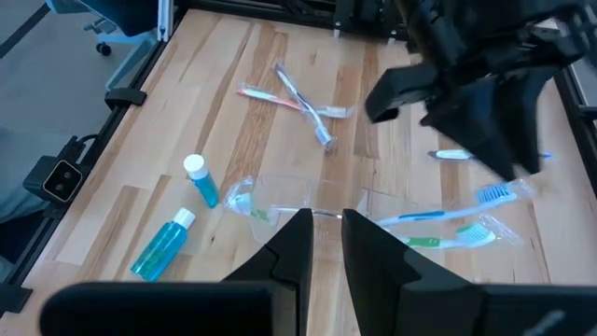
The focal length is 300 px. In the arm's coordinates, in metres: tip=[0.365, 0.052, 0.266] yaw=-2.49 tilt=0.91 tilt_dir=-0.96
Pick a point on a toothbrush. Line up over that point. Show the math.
Toothbrush: pixel (473, 234)
Where the gripper would land: (295, 313)
Error right in the image ≈ 0.127 m
Error up in the image ≈ 0.036 m
Image right, in the arm's axes = (cos(yaw), sin(yaw)) = (cos(-2.49), sin(-2.49)) = (-0.795, -0.606)
Image up, in the arm's axes = (-sin(yaw), cos(yaw)) = (0.606, -0.795)
Move = error right × image right + error up × image up = 0.127 × (-0.795, -0.606) + 0.036 × (0.606, -0.795) = (-0.079, -0.106) m
Goal = tip + move = (0.365, 0.052) + (-0.079, -0.106) = (0.286, -0.054) m
Length of the move = √((-0.079)² + (-0.106)²) = 0.132 m
Lined up to begin with (within 0.02 m)? 0.132 ≥ 0.02, so no
